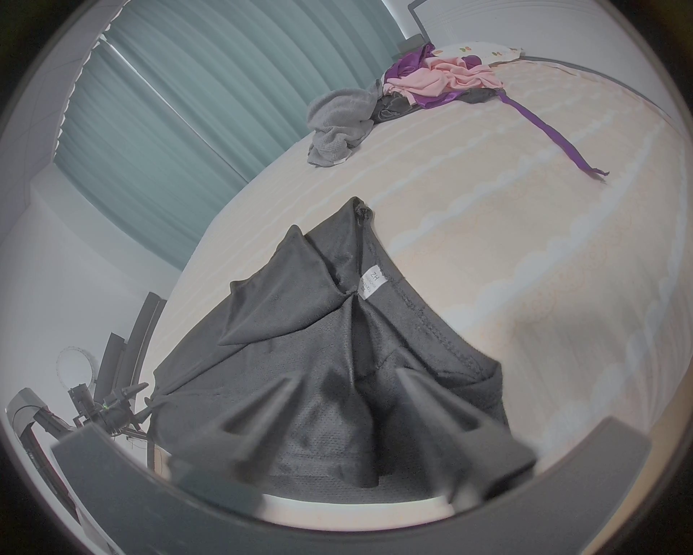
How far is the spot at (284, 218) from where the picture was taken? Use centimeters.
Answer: 30.8 centimeters
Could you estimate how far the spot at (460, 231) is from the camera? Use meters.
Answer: 0.120 meters
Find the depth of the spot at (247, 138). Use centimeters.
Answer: 113.5 centimeters
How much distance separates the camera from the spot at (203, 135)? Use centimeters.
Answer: 101.5 centimeters
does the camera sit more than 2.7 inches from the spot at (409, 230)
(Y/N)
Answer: Y
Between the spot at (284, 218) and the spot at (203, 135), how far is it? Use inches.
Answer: 63.4 inches
